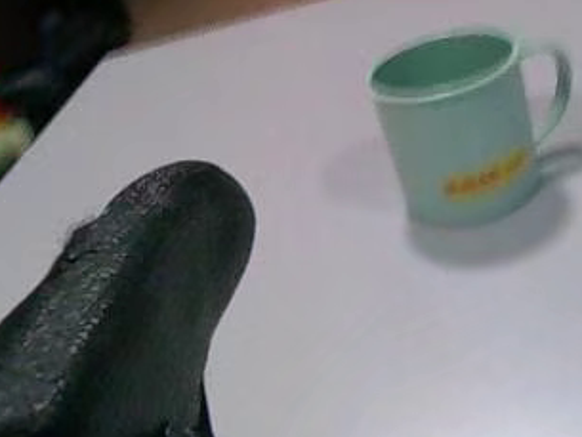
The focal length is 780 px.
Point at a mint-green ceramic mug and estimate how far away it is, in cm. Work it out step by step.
Location: (457, 168)
Opposite edges: (458, 32), (508, 212)
Span in pixels = sqrt((508 - 458)**2 + (212 - 32)**2) = 187 px
True span ~ 9.8 cm
Depth = focal length * true span / span in pixels = 780 * 9.8 / 187 = 40.9 cm
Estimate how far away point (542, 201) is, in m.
0.400
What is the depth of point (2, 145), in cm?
126.2
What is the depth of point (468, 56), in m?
0.410
